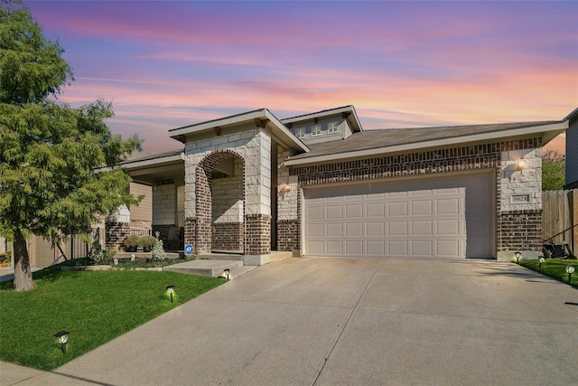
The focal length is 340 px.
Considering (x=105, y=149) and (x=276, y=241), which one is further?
(x=276, y=241)

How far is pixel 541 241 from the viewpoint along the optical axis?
8.77 metres

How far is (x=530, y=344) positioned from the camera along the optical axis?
400cm

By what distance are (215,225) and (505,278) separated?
9.68 metres

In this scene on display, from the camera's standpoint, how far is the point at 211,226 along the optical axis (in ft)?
42.5

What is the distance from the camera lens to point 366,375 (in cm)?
352

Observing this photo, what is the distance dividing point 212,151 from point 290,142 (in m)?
2.65

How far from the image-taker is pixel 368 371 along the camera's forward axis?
3590mm

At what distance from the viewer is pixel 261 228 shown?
9.91 metres

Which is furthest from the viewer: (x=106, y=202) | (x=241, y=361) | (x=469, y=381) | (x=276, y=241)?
(x=276, y=241)

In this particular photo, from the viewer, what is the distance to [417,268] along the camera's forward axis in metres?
8.50

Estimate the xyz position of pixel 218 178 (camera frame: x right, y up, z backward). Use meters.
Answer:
(-2.88, 0.59, -13.68)

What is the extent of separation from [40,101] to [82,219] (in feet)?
9.81

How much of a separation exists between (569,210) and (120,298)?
1141 centimetres

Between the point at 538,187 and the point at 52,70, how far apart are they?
39.8 feet

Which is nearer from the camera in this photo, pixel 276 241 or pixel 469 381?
pixel 469 381

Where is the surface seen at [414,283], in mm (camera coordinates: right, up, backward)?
(2588, -1855, -6926)

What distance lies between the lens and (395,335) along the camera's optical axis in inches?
173

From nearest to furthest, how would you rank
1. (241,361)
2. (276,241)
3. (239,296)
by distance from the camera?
(241,361) < (239,296) < (276,241)

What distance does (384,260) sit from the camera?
9898mm

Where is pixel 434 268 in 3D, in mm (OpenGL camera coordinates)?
(3583, -1864, -8281)

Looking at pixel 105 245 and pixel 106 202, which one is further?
pixel 105 245

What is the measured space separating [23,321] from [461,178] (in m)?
10.5
